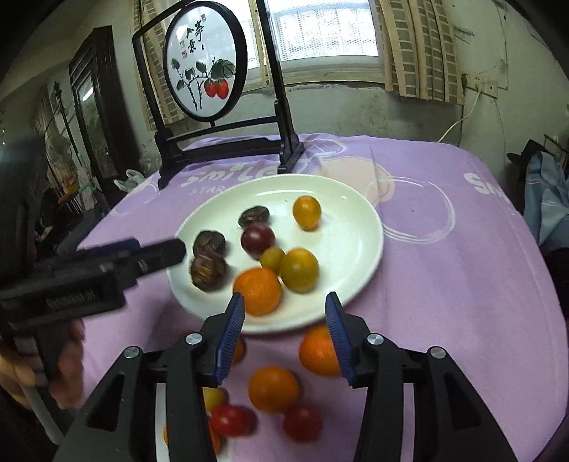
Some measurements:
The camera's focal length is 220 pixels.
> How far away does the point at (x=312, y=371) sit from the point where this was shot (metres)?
roughly 0.145 m
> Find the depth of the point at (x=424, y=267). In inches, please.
roughly 7.8 in
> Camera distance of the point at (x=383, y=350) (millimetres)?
roughly 67 mm
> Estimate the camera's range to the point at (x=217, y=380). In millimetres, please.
roughly 63 mm
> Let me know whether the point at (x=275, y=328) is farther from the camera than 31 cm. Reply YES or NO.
NO
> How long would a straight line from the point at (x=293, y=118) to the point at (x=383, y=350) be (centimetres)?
roughly 108.7 cm
